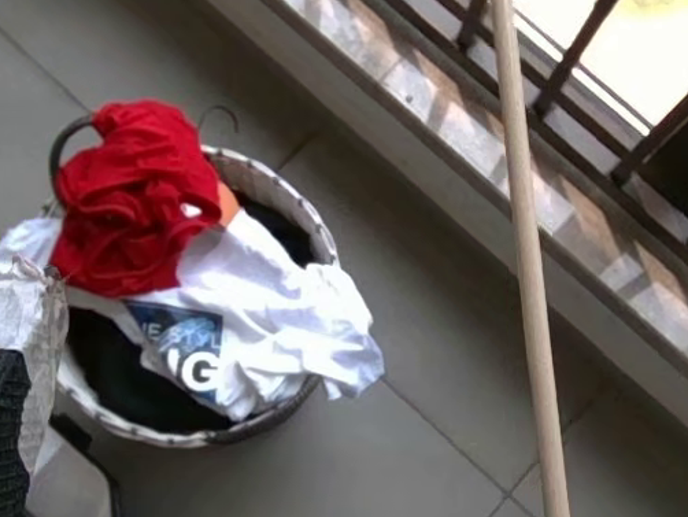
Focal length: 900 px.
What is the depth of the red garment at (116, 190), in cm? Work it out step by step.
Physical size ≈ 16.0 cm
Edge pixels: (74, 155), (185, 248)
Apparent size = √((185 - 74)² + (248 - 155)²) = 145 px
Depth = focal length · physical size / apparent size = 900 · 16.0 / 145 = 99.3 cm
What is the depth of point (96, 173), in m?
0.97
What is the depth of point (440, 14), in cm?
111.6
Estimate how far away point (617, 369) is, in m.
1.30
